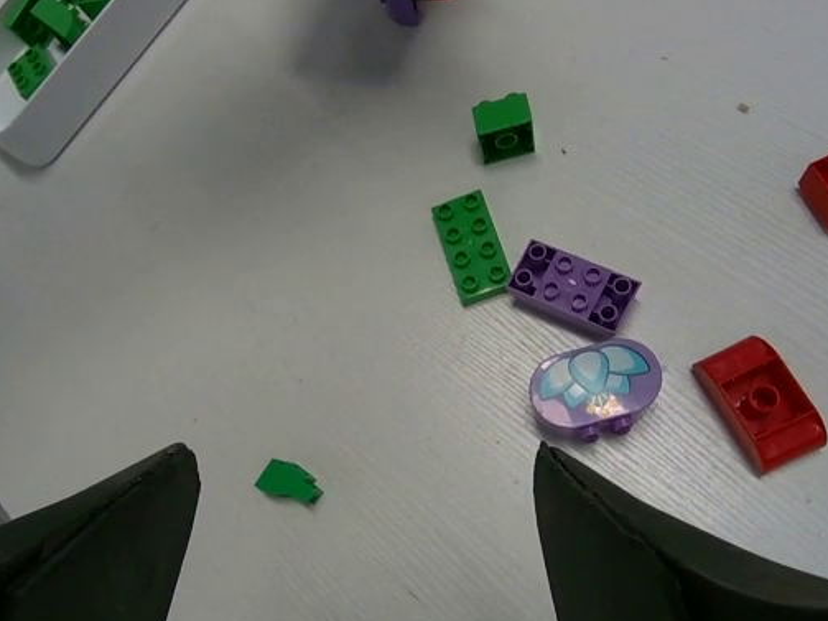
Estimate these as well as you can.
Do you know how wide the green cube seen at x=502, y=127 is? A rough figure will do. I'd put it at 3 cm.
how far away is the rounded purple lego seen at x=596, y=386 from the green cube seen at x=502, y=127
A rough figure will do. ~16 cm
